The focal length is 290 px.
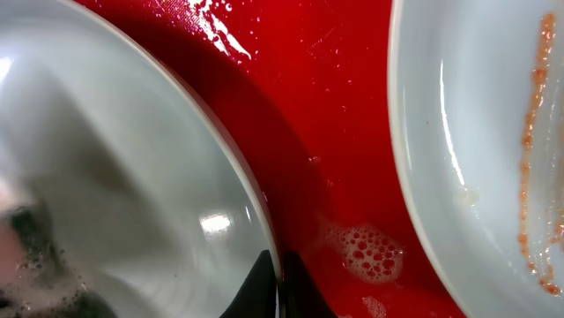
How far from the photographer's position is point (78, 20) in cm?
9.2

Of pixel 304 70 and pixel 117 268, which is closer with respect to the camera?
pixel 304 70

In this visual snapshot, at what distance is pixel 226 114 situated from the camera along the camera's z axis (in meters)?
0.090

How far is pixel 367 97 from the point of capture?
7.6cm

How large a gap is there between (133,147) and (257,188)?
0.046 metres

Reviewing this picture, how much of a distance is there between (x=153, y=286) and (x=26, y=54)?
0.098 meters

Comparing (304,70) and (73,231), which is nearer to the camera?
(304,70)

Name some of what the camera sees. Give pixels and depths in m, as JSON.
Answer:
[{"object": "wet tray", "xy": [335, 115], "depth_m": 0.080}]

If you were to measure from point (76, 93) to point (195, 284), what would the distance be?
82mm

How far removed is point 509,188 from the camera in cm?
7.1

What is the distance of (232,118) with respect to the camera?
0.295 feet

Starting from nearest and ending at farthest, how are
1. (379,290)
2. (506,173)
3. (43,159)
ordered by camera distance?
(506,173), (379,290), (43,159)

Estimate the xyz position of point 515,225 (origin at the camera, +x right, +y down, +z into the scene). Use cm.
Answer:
(6.1, 1.7, 7.3)

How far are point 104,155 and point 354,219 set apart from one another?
91 mm

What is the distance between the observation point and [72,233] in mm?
119

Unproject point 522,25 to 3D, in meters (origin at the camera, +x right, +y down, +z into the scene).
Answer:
(0.052, -0.028, 0.060)

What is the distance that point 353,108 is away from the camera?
0.256 ft

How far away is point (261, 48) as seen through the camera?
0.081 m
